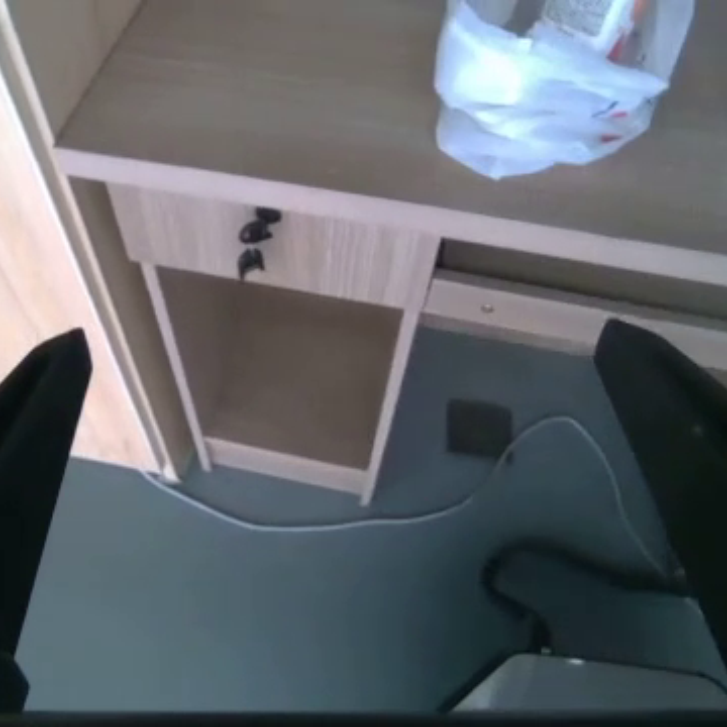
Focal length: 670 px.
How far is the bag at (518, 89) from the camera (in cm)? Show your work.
Actual span: about 15.7 cm
Edge pixels: (437, 89), (663, 89)
Span in the image = 663 - 437 = 226 px
Depth = focal length * actual span / span in the image = 670 * 15.7 / 226 = 46.5 cm
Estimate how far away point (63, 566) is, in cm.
108.6
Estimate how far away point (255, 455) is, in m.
1.087
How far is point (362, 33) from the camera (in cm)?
62.8
